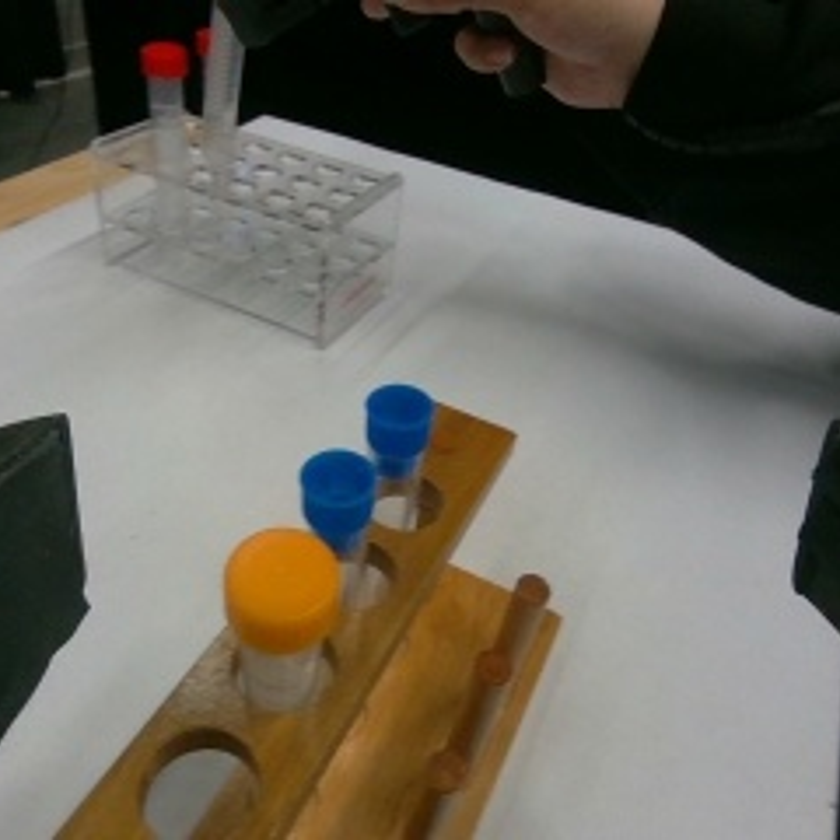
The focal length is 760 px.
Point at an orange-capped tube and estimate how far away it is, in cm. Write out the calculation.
Position in the image: (281, 575)
Opposite edges: (229, 619), (337, 619)
Size in pixels = 337 - 229 = 108 px
Actual size ≈ 1.9 cm
Distance = focal length * actual size / size in pixels = 760 * 1.9 / 108 = 13.4 cm
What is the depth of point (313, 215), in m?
0.38
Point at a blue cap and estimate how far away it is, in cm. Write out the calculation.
Position in the image: (337, 477)
Opposite edges: (339, 449), (339, 547)
Size in pixels = 547 - 449 = 98 px
Actual size ≈ 2.1 cm
Distance = focal length * actual size / size in pixels = 760 * 2.1 / 98 = 16.3 cm
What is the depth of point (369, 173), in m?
0.42
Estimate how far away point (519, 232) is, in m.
0.54
